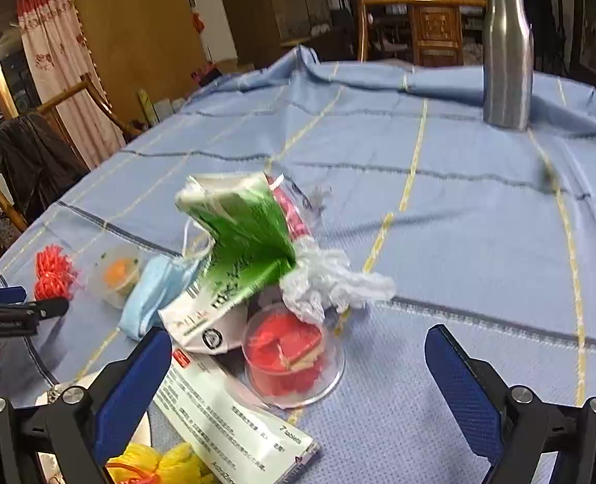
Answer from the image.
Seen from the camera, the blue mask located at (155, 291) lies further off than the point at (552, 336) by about 6 cm.
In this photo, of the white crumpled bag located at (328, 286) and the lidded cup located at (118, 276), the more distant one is the lidded cup.
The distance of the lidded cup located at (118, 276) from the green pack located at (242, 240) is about 12 cm.
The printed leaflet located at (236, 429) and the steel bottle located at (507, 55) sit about 45 cm from each other.
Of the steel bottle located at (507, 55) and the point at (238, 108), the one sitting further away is the point at (238, 108).
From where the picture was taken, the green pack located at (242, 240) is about 18 cm away.
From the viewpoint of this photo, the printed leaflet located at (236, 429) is 12 cm away.
